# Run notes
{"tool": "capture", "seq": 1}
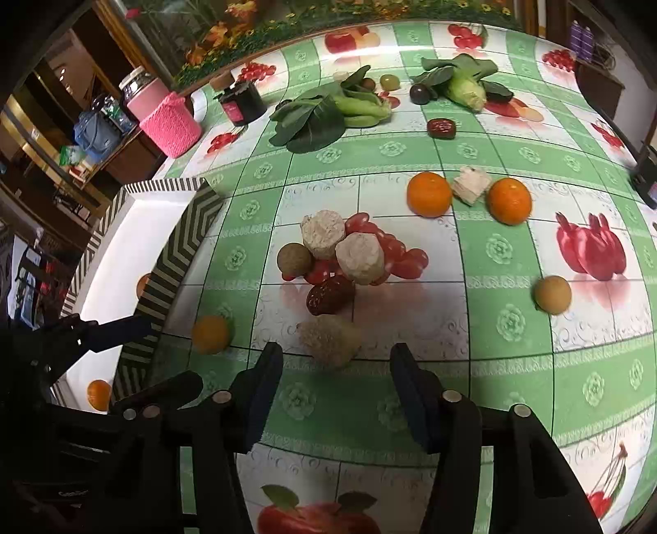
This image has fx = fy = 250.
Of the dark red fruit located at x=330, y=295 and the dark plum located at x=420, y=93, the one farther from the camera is the dark plum.
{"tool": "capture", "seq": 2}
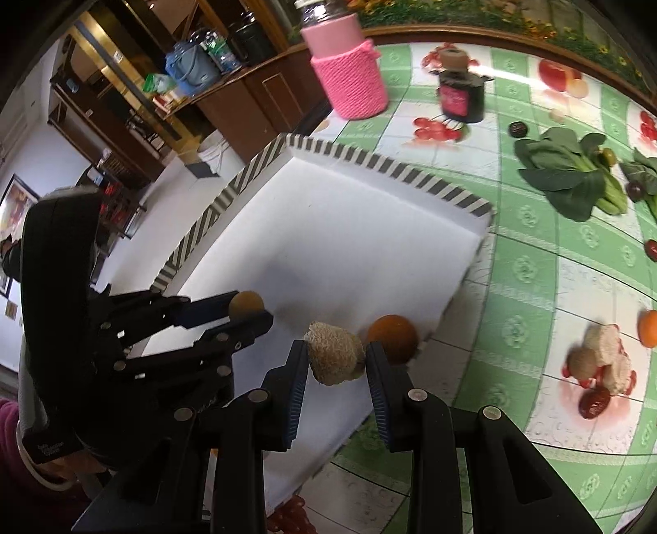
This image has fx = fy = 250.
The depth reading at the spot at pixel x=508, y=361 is 13.3 cm.
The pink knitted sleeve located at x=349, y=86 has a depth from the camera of 23.5 cm.
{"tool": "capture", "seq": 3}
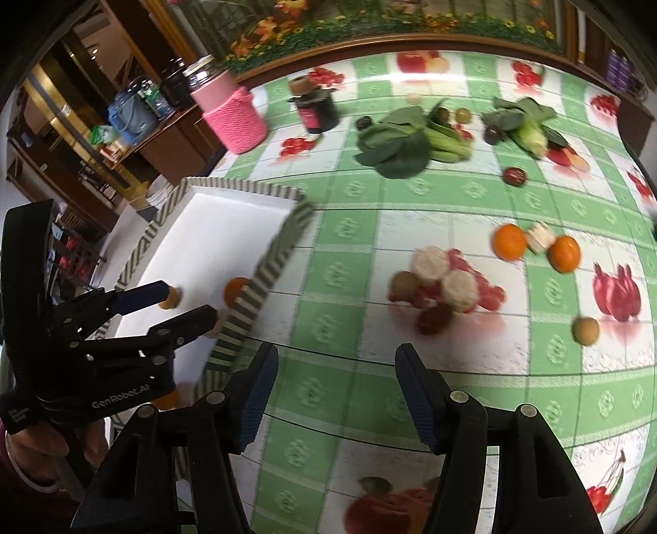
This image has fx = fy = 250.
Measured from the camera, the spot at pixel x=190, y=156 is 113.3 cm away.
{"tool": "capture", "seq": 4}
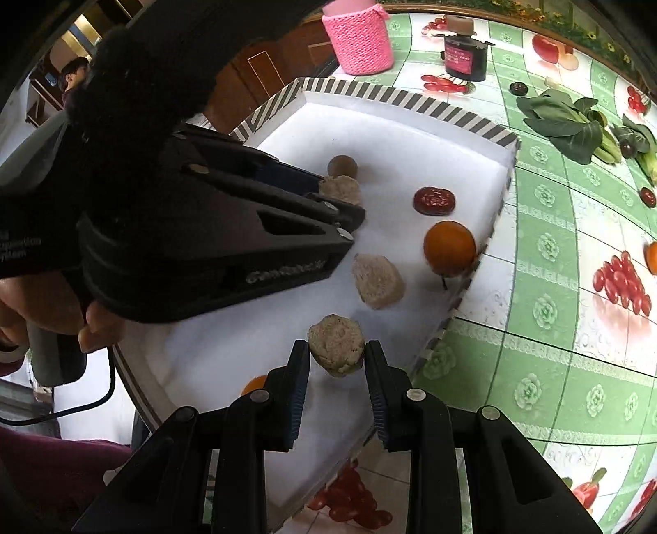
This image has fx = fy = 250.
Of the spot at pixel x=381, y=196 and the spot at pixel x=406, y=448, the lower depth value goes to the spot at pixel x=406, y=448.
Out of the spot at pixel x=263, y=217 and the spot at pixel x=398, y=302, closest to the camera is the spot at pixel x=263, y=217.
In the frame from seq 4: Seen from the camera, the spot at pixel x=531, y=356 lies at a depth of 11.7 cm.
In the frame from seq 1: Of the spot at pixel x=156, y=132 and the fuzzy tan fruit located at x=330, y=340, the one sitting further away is the spot at pixel x=156, y=132.
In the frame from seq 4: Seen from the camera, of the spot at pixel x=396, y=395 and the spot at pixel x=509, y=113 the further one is the spot at pixel x=509, y=113.
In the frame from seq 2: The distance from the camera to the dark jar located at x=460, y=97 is 19.8 cm.
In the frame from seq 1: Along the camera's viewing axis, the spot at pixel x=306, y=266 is 15.8 cm out.
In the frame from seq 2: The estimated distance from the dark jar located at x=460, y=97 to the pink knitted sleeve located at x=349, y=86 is 13.0 cm.
